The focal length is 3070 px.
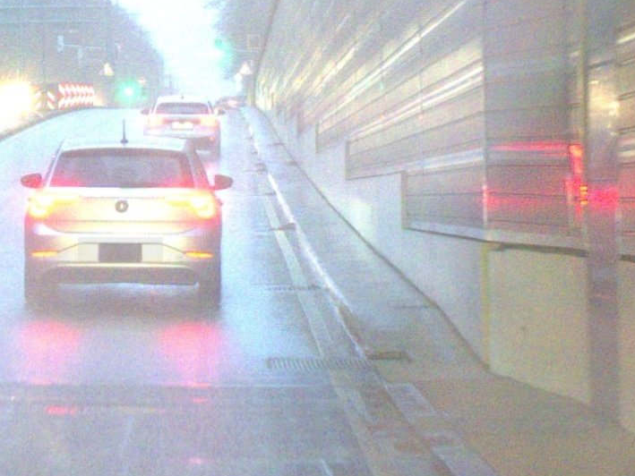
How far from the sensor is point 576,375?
1758 cm

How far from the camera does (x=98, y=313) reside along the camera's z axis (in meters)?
25.1

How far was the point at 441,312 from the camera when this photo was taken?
2331 centimetres

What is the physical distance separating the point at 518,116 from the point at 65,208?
23.5ft

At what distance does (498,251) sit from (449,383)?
1.03 m

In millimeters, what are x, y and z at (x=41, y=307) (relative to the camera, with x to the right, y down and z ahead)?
(-2256, 567, 25050)

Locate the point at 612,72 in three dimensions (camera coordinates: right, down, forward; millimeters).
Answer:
(1585, -887, 16649)

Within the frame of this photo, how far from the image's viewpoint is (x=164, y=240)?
82.7 ft

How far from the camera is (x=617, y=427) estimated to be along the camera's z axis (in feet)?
51.9

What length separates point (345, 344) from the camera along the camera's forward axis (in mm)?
22370

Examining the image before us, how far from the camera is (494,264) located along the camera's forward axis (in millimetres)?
20019

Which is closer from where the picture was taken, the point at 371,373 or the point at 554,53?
the point at 554,53

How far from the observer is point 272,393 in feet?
60.4

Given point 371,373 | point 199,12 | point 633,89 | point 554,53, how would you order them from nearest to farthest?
point 633,89 → point 554,53 → point 371,373 → point 199,12

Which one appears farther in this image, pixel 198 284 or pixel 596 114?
pixel 198 284

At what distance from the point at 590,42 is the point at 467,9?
5.52 metres

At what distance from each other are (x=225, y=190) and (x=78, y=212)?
1225 millimetres

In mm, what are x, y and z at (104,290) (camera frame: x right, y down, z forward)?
(-1760, 428, 25318)

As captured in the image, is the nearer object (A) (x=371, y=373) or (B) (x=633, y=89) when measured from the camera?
(B) (x=633, y=89)

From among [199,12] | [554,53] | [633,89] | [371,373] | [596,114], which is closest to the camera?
[633,89]

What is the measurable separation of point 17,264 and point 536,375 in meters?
7.70

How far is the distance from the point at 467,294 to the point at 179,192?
134 inches

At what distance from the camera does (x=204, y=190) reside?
25.3 meters
